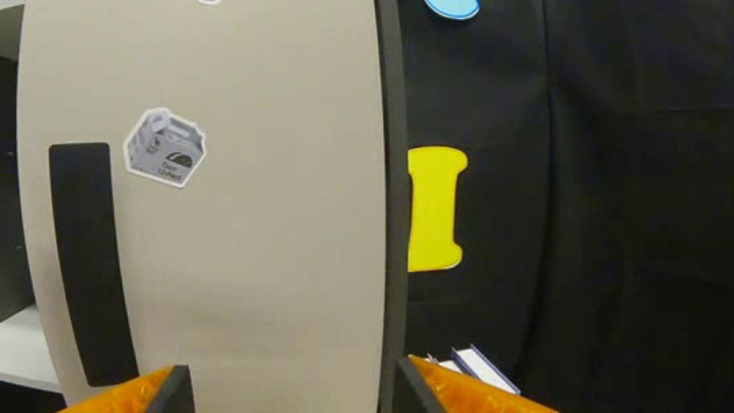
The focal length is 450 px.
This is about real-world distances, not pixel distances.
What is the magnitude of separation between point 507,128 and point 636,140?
1.177ft

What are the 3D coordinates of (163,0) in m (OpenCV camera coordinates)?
(-0.144, -0.173, 0.263)

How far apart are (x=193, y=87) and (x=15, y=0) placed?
0.261 meters

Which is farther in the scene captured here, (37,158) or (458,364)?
(458,364)

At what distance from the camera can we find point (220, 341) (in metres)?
0.318

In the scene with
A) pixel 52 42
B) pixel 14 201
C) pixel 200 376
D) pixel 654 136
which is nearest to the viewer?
pixel 52 42

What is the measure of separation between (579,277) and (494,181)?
0.380m

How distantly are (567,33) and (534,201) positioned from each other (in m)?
0.545

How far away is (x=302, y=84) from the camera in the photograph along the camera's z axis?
30.7cm

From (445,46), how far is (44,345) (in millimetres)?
1103

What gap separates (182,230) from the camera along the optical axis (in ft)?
0.966

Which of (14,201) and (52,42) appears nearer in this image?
(52,42)

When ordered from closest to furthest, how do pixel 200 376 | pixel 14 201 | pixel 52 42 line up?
1. pixel 52 42
2. pixel 200 376
3. pixel 14 201

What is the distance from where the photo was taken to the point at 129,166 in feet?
0.898

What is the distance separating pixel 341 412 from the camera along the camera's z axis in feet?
1.213

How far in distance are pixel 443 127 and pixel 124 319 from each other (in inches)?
36.49

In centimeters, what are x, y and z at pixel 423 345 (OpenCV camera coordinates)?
(16.5, 42.7, 113.1)

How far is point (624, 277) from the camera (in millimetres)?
930

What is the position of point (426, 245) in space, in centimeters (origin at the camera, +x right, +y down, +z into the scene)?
(15.1, 11.1, 109.3)

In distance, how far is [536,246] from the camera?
1.179m

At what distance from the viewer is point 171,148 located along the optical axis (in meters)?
0.283

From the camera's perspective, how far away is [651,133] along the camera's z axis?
0.857 metres

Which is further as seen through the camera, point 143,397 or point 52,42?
point 52,42
